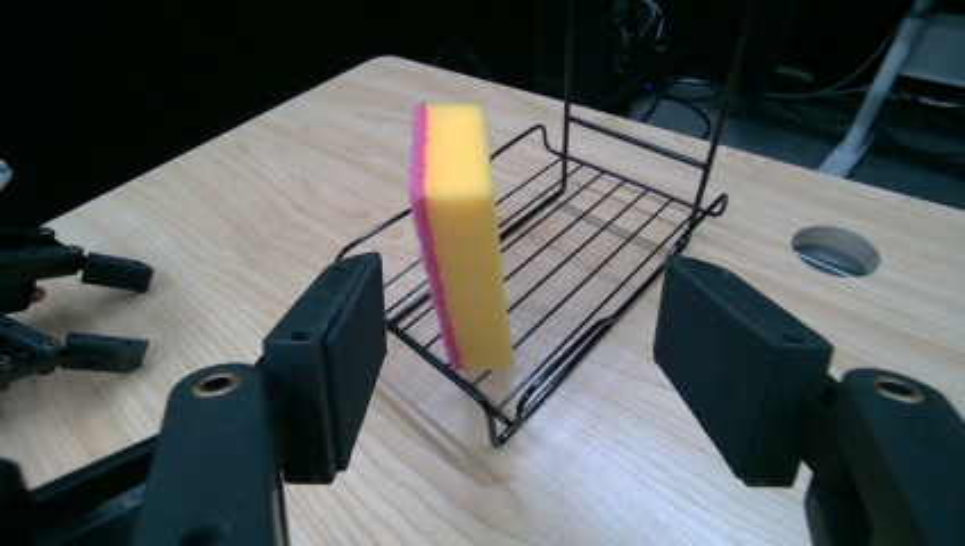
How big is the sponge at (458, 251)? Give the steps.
Actual size ≈ 12.1 cm
Edges: (440, 105), (473, 369)
Size in the image = sqrt((473 - 440)^2 + (369 - 105)^2) = 266 px
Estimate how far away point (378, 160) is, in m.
0.463
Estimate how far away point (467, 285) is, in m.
0.197
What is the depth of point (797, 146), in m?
1.485
